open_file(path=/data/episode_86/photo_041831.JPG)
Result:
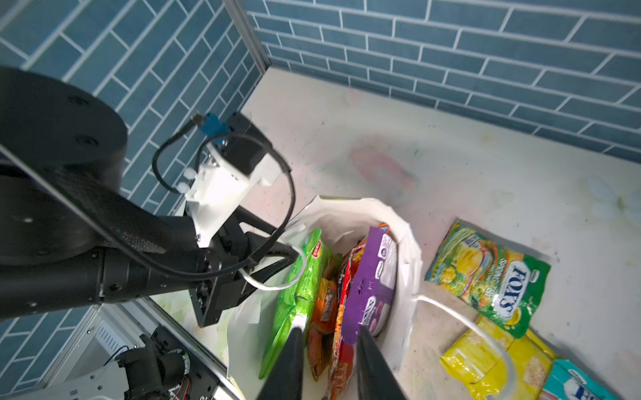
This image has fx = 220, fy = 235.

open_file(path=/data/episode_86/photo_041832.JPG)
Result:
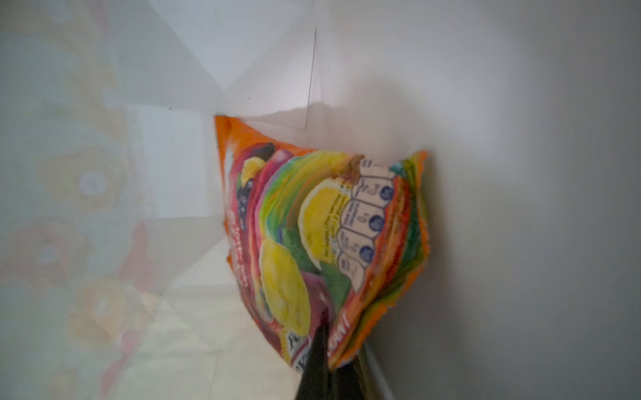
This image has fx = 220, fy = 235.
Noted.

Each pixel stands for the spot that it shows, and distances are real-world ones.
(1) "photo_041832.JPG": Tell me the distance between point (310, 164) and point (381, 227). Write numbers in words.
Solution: four centimetres
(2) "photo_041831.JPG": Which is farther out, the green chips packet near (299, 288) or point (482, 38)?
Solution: point (482, 38)
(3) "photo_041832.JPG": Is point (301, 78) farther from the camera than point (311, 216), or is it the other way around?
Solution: point (301, 78)
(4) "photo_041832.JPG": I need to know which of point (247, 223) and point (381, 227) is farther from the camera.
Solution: point (247, 223)
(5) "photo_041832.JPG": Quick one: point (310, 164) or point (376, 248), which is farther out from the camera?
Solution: point (310, 164)
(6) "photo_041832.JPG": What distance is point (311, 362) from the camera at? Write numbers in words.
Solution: seven centimetres
